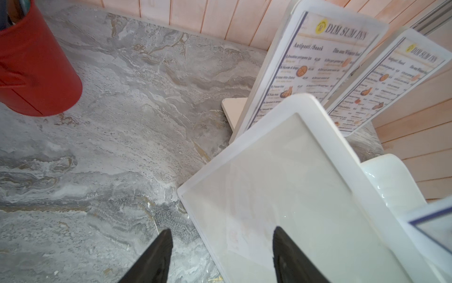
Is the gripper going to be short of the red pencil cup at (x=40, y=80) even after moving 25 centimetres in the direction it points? Nope.
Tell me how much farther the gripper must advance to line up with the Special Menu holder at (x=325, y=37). I'd say 5.9 inches.
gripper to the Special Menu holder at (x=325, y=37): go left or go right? The Special Menu holder at (x=325, y=37)? right.
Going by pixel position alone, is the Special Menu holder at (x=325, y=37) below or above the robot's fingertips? The Special Menu holder at (x=325, y=37) appears above the robot's fingertips in the camera image.
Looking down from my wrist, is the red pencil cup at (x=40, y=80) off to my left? Yep.
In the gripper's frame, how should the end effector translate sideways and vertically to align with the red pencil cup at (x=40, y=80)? You'd move 8.2 inches to the left and 2.7 inches up.
